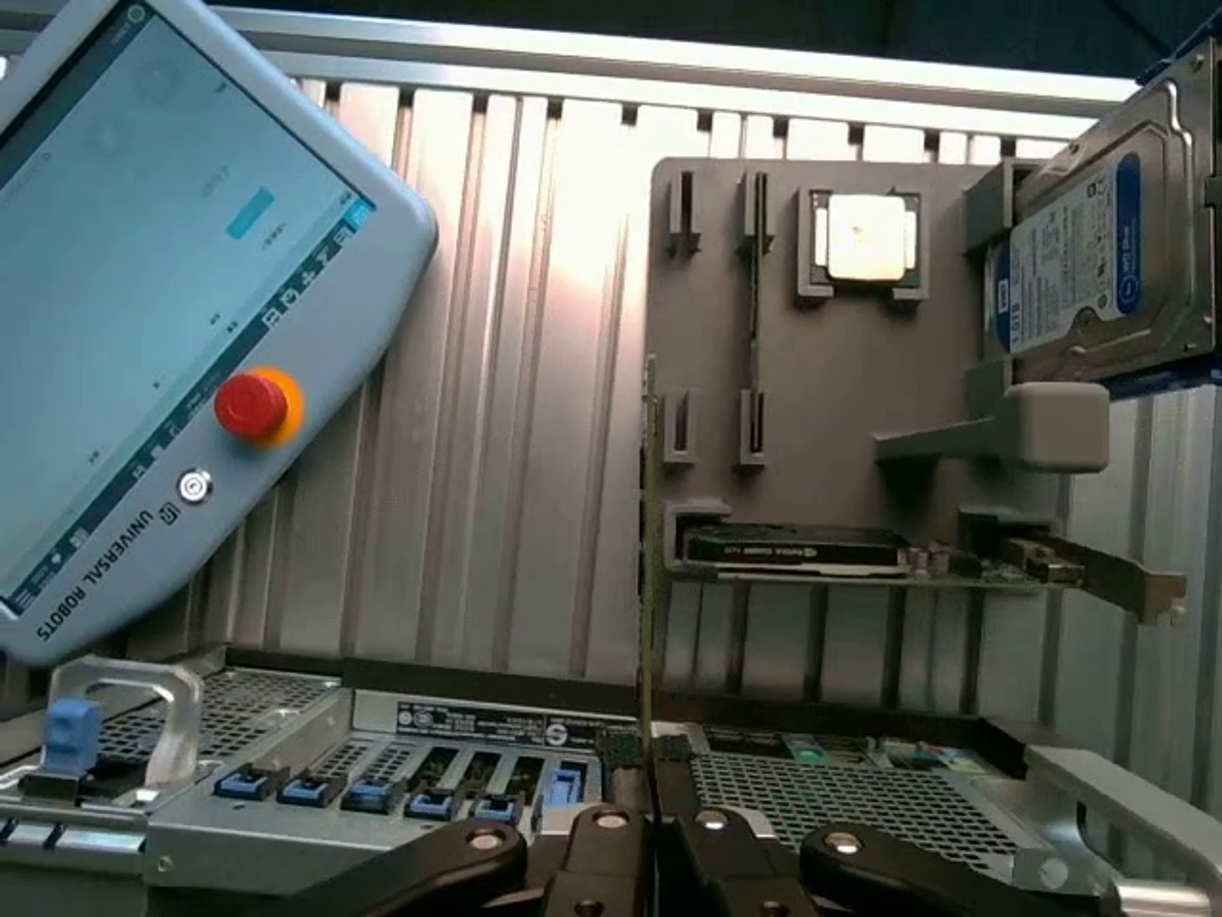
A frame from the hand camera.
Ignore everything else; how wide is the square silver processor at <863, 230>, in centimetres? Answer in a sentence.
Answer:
The width of the square silver processor at <863, 230> is 4.9 cm.
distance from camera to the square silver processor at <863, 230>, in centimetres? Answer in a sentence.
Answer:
From where the picture was taken, the square silver processor at <863, 230> is about 36.9 cm away.
